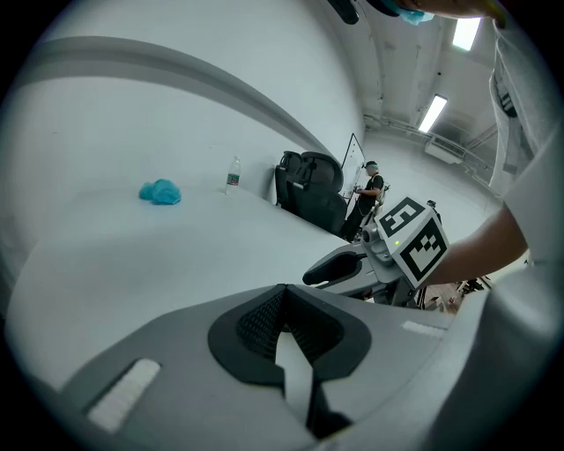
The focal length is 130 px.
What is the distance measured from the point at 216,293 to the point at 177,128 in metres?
0.927

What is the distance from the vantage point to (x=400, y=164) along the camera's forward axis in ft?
9.642

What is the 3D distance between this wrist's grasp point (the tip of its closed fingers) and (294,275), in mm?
210

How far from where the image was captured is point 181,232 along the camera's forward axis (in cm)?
30.7

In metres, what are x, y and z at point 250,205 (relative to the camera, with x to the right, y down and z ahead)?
(-0.174, -0.091, 0.674)

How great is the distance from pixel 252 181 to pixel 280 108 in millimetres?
699

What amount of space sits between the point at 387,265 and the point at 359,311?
0.324 ft

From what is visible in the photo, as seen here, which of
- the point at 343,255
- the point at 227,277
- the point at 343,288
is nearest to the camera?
the point at 343,288

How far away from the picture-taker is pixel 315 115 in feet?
4.193

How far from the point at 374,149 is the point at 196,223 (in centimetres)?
475.0

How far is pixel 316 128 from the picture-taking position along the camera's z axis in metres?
1.402

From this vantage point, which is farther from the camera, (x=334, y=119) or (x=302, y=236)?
(x=334, y=119)

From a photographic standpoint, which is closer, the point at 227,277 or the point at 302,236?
the point at 227,277

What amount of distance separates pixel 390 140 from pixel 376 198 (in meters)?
2.601

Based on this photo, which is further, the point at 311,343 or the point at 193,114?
the point at 193,114

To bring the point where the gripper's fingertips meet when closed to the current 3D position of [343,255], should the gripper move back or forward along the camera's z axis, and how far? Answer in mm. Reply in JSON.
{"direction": "forward", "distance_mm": 100}

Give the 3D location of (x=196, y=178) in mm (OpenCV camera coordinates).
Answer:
(-609, -310, 796)

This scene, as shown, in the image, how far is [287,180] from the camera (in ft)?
2.699

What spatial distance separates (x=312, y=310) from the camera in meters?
0.074

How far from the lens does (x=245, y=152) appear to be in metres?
1.014

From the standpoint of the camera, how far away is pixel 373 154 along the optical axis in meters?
3.342

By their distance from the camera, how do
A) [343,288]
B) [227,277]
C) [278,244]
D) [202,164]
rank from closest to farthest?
[343,288]
[227,277]
[278,244]
[202,164]

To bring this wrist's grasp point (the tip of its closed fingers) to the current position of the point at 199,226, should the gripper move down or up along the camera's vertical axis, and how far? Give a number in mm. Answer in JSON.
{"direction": "up", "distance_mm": 42}

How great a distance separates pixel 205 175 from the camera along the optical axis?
84.4 cm

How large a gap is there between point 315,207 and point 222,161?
0.771m

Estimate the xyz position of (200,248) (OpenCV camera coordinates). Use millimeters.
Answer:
(-200, 61, 284)

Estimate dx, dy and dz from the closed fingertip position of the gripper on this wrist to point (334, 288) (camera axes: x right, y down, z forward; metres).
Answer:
(0.053, 0.026, 0.037)
